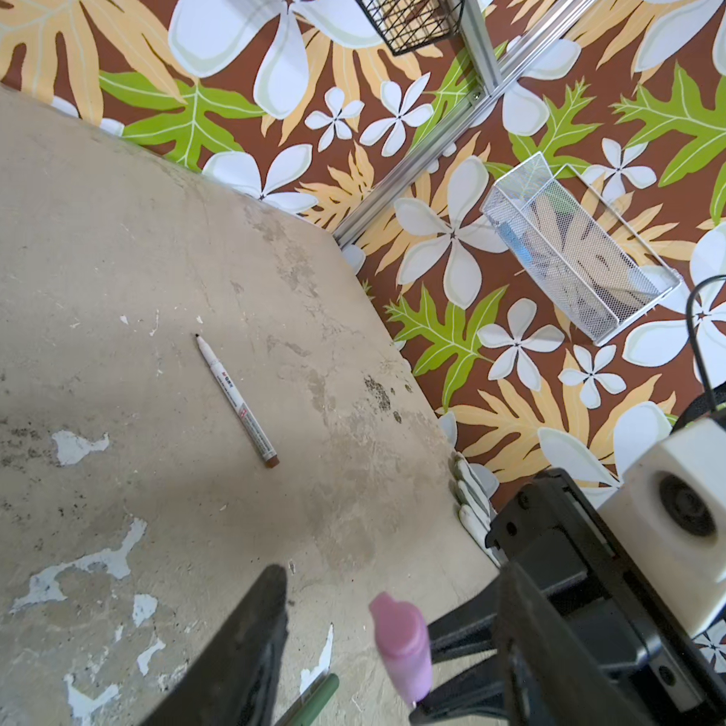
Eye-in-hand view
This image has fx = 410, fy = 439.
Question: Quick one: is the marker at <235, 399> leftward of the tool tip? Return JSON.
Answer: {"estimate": true}

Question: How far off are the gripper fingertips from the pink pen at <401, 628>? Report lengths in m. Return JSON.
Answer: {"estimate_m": 0.016}

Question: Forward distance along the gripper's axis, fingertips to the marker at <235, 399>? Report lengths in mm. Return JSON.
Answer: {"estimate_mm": 241}

